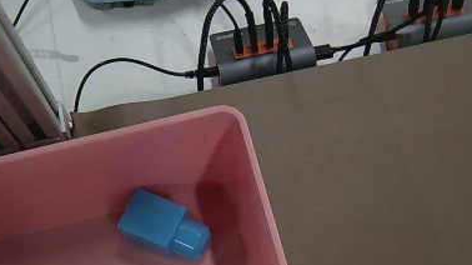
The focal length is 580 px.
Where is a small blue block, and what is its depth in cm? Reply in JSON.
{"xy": [155, 223], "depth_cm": 38.6}
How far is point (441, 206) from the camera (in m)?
0.423
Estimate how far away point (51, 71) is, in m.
0.591
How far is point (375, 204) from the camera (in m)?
0.424
